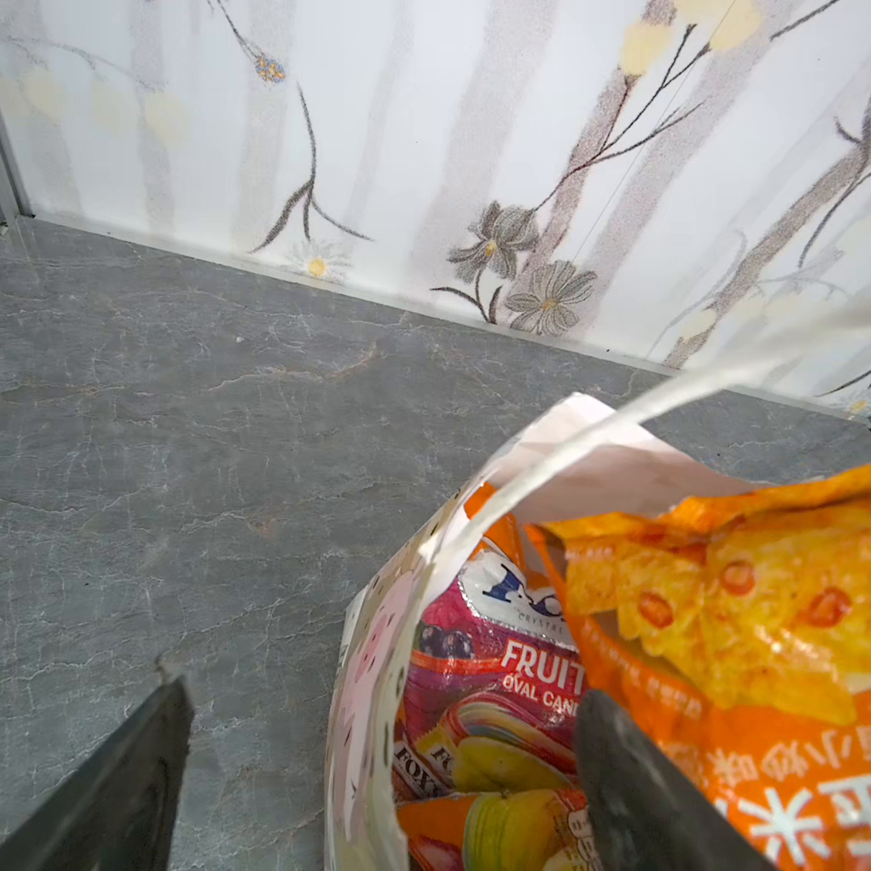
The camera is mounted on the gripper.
the orange-yellow packet at 819,633 lateral side = right
axial distance tip to the orange-yellow packet at 819,633 (millimeters) = 19
